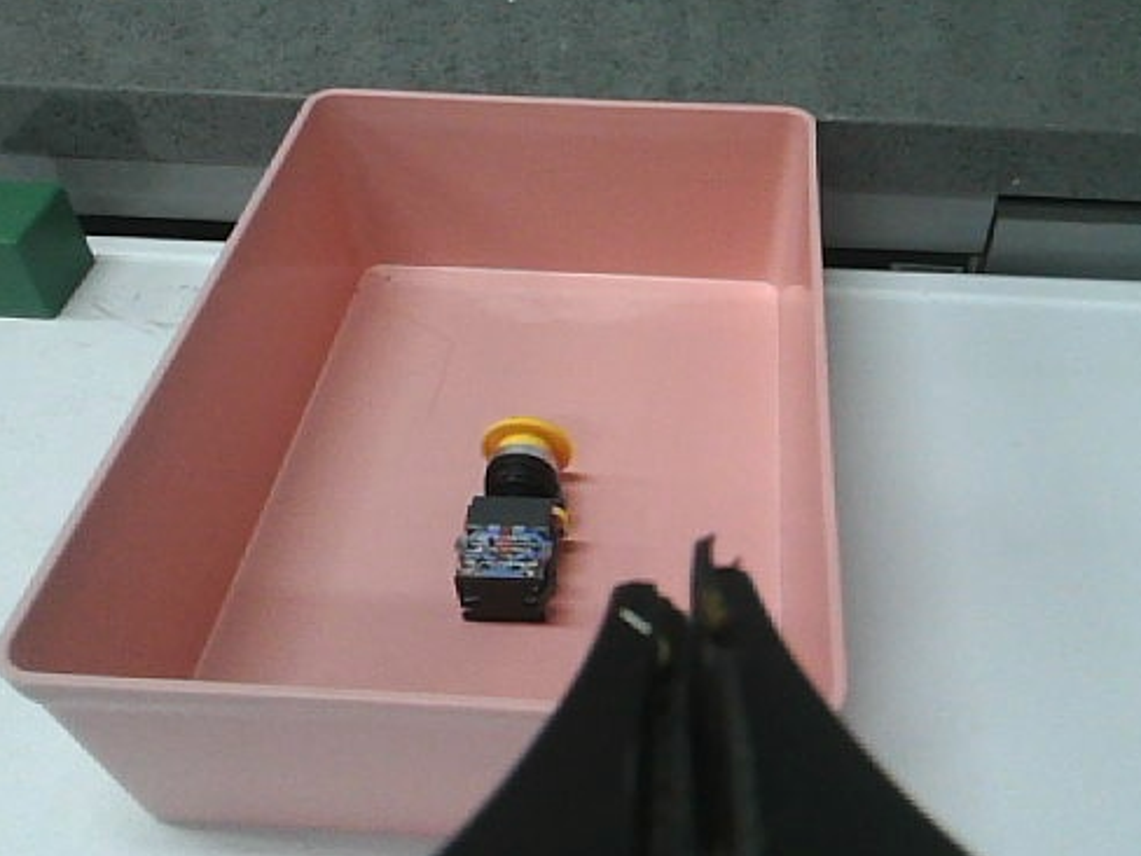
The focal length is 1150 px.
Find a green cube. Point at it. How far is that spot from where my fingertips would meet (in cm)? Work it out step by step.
Where the fingertips would meet: at (693, 667), depth: about 11.7 cm
Green cube: at (8, 249), depth: about 54.8 cm
Ahead = object depth - fingertip depth = 54.8 - 11.7 = 43.1 cm
Right of the fingertips: about -31.2 cm
Down from the fingertips: about -8.0 cm
Distance = sqrt(ahead^2 + right^2 + down^2) = sqrt(43.1^2 + (-31.2)^2 + (-8.0)^2) = 53.8 cm
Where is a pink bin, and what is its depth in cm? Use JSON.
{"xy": [450, 263], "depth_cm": 60.1}
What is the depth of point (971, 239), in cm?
60.2
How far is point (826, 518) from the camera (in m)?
0.357
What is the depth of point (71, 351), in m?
0.561
